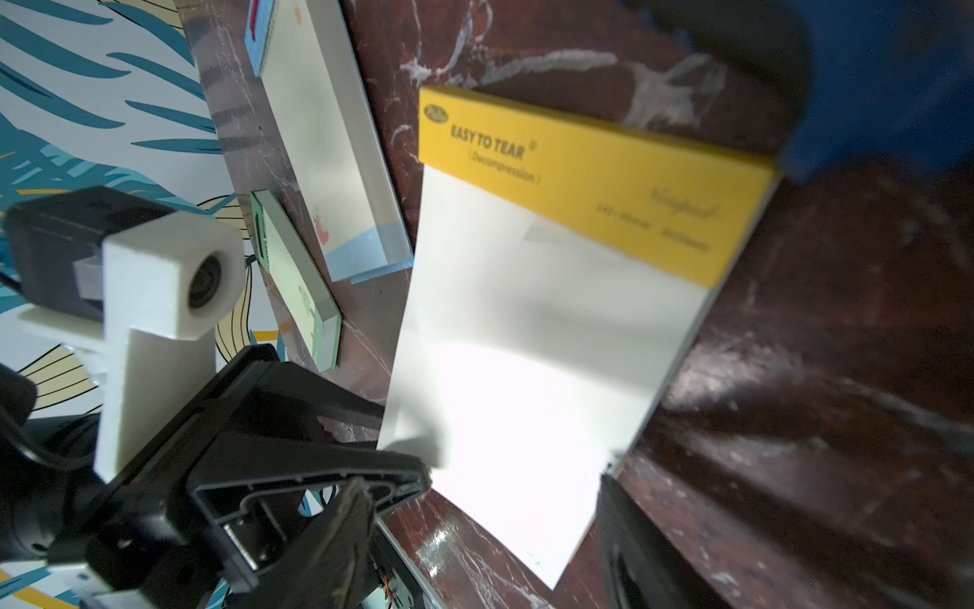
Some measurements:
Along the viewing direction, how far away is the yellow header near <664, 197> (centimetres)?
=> Roughly 7.0 centimetres.
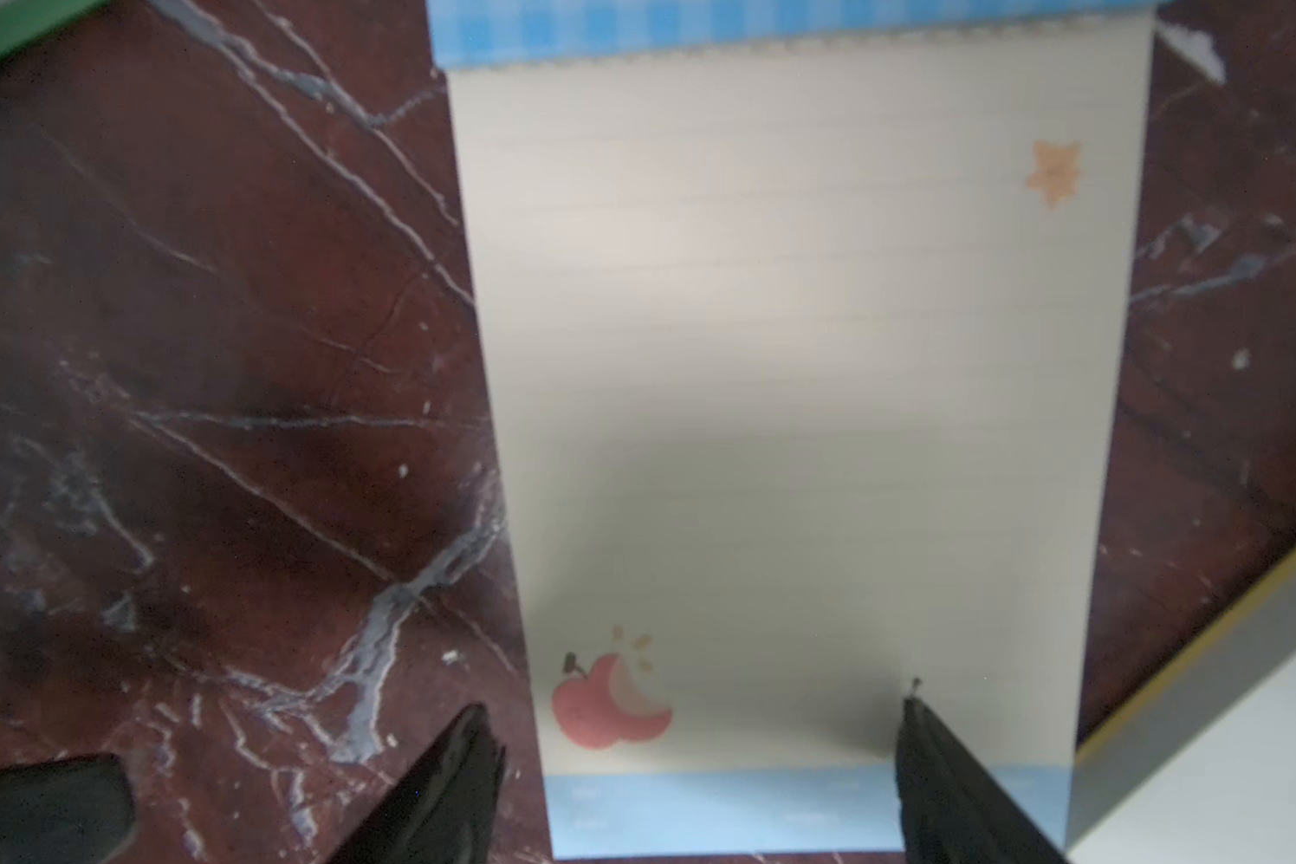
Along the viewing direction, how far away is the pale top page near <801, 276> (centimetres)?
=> Roughly 8.3 centimetres.
